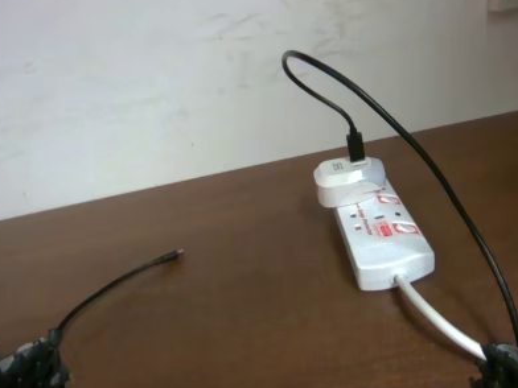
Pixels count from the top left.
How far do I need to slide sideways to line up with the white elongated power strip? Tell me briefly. Best guess: 9 cm right.
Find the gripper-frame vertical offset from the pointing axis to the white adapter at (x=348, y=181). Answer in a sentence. Move 8 cm down.
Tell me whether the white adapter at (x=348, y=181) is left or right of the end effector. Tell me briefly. Easy: right.
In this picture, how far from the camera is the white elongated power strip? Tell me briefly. Somewhere near 35 cm.
